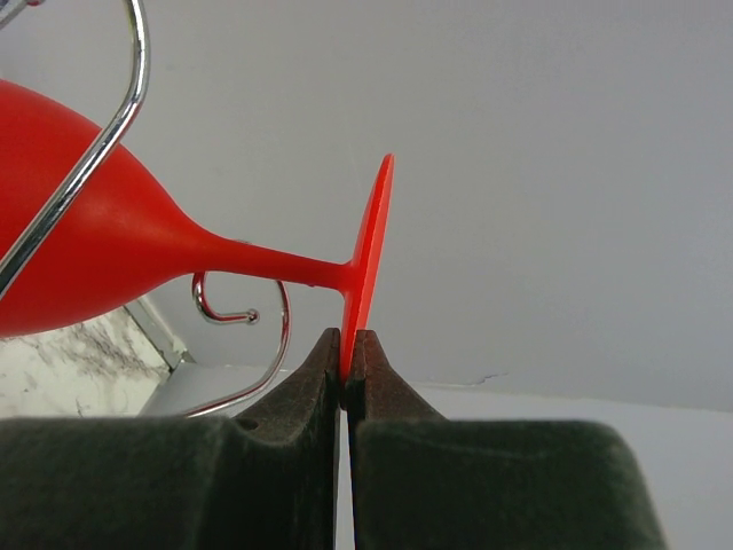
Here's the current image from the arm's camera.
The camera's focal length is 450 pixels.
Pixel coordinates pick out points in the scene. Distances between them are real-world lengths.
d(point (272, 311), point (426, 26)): 0.344 meters.
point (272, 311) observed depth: 0.522 meters.
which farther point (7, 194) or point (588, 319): Point (588, 319).
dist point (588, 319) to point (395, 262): 0.185 meters.
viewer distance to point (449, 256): 0.405 meters.
